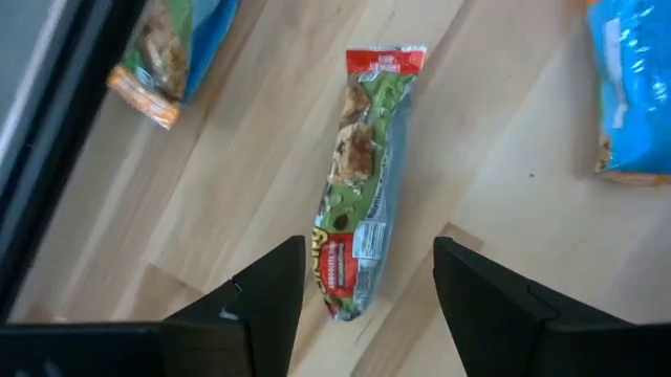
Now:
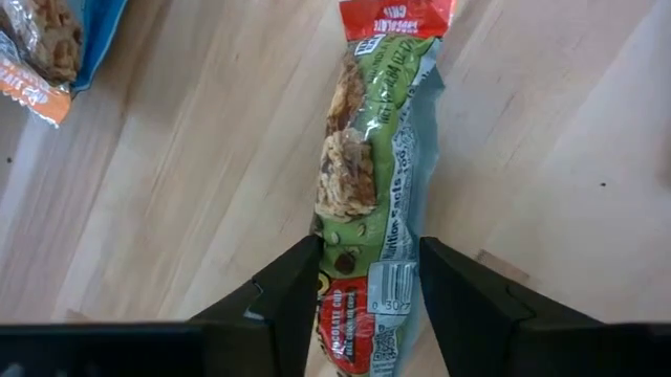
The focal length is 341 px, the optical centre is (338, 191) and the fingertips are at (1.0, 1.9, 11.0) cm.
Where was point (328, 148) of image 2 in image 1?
[343, 135]
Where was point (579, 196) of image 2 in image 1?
[515, 183]
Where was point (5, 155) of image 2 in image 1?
[120, 153]
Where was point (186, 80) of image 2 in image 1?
[247, 100]
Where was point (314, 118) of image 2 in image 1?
[329, 127]
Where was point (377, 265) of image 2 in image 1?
[362, 223]
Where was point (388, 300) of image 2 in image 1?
[366, 249]
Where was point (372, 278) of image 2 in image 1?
[357, 233]
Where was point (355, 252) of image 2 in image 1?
[350, 212]
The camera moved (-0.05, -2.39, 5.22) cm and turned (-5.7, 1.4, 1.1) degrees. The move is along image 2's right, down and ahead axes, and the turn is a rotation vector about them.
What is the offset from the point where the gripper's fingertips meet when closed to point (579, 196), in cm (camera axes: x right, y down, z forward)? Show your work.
Match in image 1: (515, 183)
Lens distortion: small
Corrected for the turn = (515, 183) rotated by (5.7, -1.4, -1.1) degrees = (505, 146)
Disparity in x = 505 - 579 = -74 px
Pixels from centre = 505 - 338 = 167 px
Depth = (focal length * move right - pixels from centre * move ahead) / disparity = (341 * (-0.05) - 167 * 5.22) / (-74) = (-17.05 - 871.74) / (-74) = -888.79 / (-74) = 12.0 cm
Right of the camera = (x - centre x) * depth / focal length = (579 - 338) * 12.0 / 341 = 8.5 cm
Down from the camera = (y - centre y) * depth / focal length = (196 - 191) * 12.0 / 341 = 0.2 cm
Offset = (right, down, depth) - fingertips = (8.5, 0.2, 12.0) - (1.0, 1.9, 11.0) = (7.5, -1.7, 1.0) cm
If I closed now, would that point be between the fingertips? no
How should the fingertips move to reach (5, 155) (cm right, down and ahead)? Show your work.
Match in image 1: (120, 153)
Lens distortion: small
Corrected for the turn = (120, 153) rotated by (5.7, -1.4, -1.1) degrees = (103, 122)
Disparity in x = 103 - 5 = 98 px
Pixels from centre = 103 - 338 = -235 px
Depth = (focal length * move right - pixels from centre * move ahead) / disparity = (341 * (-0.05) - (-235) * 5.22) / 98 = (-17.05 - (-1226.7)) / 98 = 1209.65 / 98 = 12.3 cm
Right of the camera ~ -12.2 cm
Down from the camera ~ -1.3 cm
Offset = (right, down, depth) - fingertips = (-12.2, -1.3, 12.3) - (1.0, 1.9, 11.0) = (-13.2, -3.2, 1.3) cm
If I closed now, would that point be between the fingertips? no
